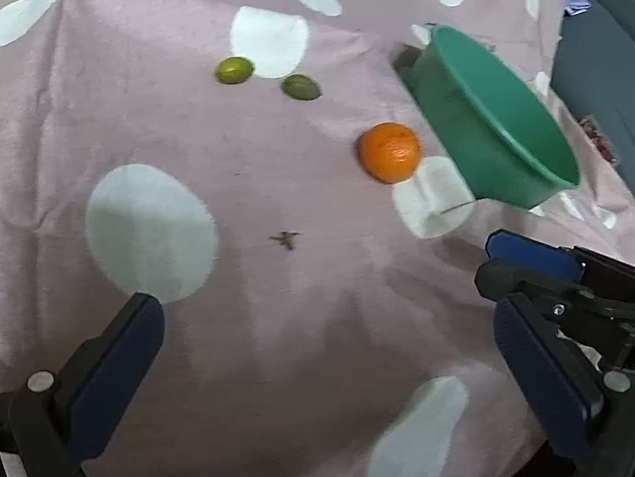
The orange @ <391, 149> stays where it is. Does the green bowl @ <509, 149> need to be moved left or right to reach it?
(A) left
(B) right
A
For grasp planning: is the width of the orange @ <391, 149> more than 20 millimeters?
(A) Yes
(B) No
A
